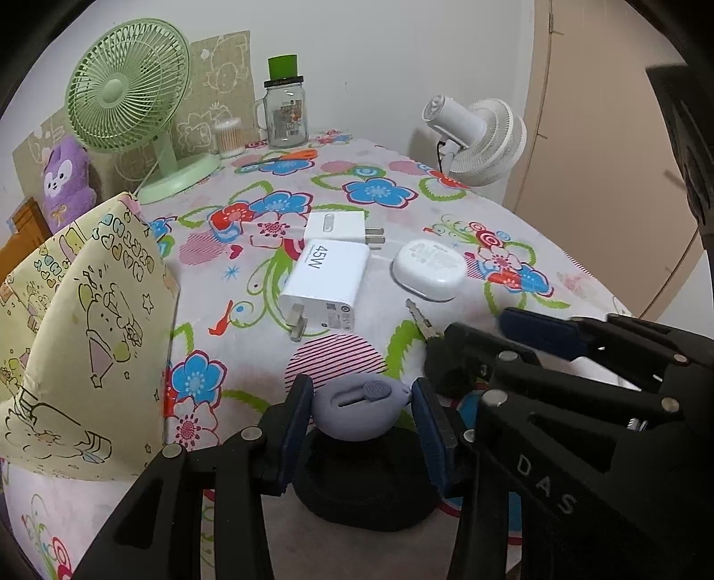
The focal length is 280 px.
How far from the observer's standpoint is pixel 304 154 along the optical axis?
392mm

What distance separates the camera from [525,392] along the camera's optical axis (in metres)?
0.07

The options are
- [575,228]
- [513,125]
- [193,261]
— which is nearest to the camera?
[193,261]

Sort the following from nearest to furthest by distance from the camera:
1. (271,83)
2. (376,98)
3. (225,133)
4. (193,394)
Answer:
(193,394) → (271,83) → (225,133) → (376,98)

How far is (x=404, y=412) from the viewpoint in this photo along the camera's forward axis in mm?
133

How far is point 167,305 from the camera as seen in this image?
163 millimetres

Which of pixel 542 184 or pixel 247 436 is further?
pixel 542 184

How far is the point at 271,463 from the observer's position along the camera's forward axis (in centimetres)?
6.6

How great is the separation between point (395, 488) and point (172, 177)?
505 mm

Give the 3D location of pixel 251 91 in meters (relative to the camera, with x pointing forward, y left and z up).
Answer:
(0.410, 0.231, 0.470)

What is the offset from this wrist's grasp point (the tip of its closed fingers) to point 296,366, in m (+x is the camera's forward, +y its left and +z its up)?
(0.022, 0.036, 0.003)

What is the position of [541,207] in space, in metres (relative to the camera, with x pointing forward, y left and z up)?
(0.950, -0.801, 0.460)

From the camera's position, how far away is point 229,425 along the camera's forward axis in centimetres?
12.7

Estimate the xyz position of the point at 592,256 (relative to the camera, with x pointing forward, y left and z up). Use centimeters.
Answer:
(82.9, -97.8, 23.4)

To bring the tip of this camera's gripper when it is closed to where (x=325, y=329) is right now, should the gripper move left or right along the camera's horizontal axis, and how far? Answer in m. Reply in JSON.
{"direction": "left", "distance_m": 0.021}

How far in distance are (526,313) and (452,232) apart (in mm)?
138

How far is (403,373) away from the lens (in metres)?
0.15

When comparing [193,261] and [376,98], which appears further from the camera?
[376,98]

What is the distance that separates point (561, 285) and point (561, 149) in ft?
3.36

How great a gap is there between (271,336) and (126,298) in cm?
9.4

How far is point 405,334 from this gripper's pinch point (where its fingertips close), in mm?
50

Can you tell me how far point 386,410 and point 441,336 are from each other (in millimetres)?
72

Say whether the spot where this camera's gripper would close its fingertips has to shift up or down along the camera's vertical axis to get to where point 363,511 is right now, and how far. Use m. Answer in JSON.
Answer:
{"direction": "down", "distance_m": 0.044}

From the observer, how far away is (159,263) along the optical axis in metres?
0.16

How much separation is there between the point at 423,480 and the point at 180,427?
0.434 ft

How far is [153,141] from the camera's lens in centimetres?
29.7
